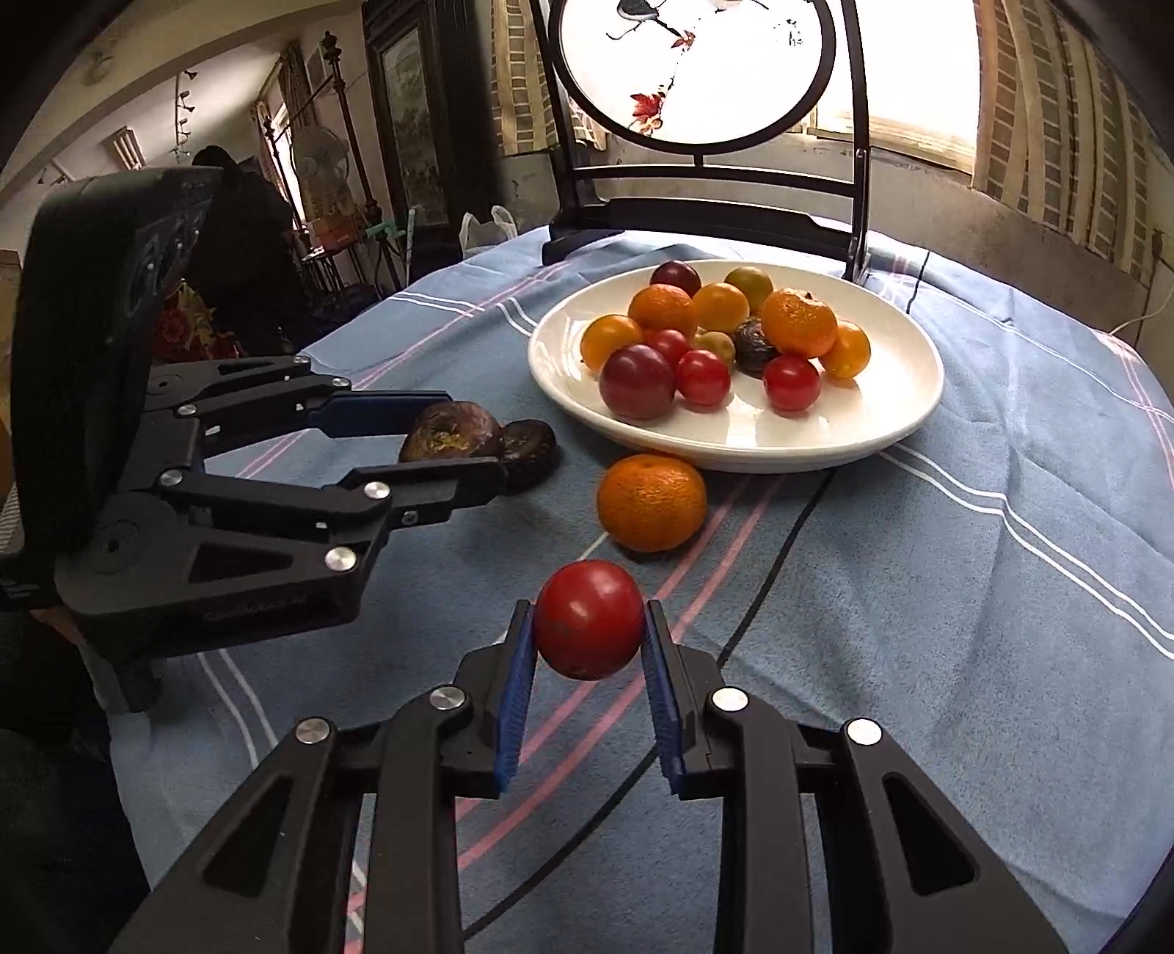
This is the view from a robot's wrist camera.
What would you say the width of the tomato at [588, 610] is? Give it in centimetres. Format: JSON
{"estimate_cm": 2.8}

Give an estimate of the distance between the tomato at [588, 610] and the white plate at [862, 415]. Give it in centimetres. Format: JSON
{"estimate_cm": 19.1}

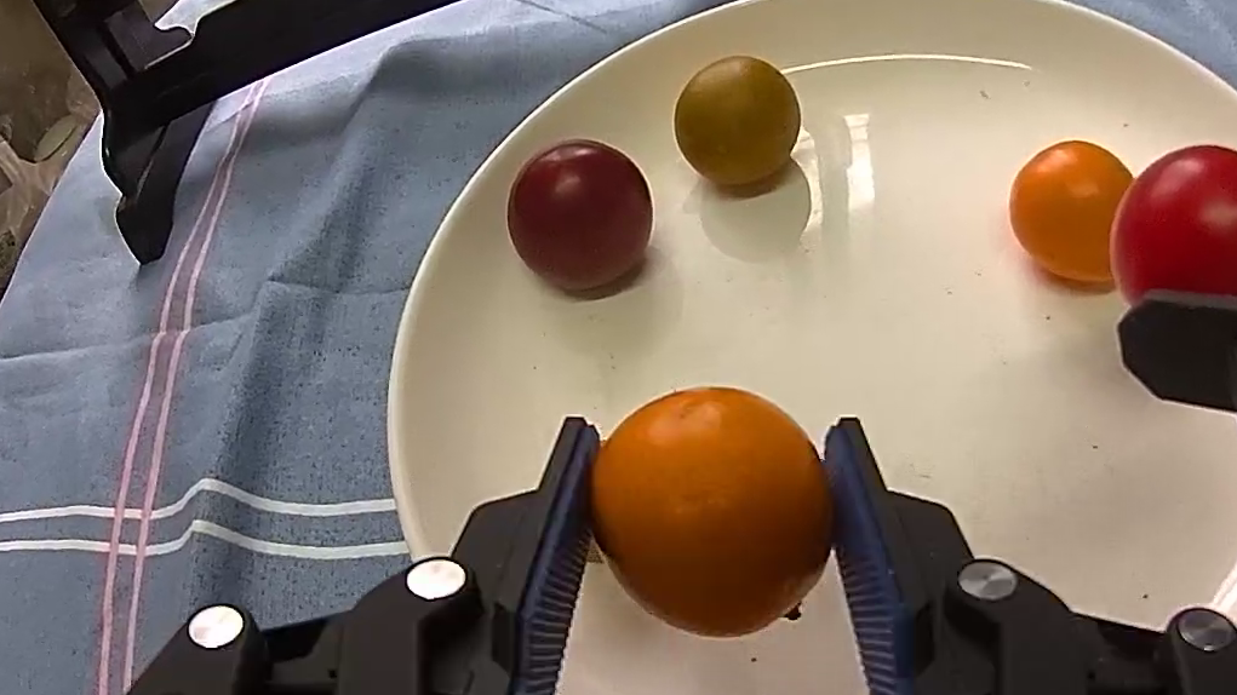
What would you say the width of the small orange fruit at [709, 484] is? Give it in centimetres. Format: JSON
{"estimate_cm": 3.4}

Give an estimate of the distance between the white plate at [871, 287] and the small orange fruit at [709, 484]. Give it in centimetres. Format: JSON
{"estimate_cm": 11.3}

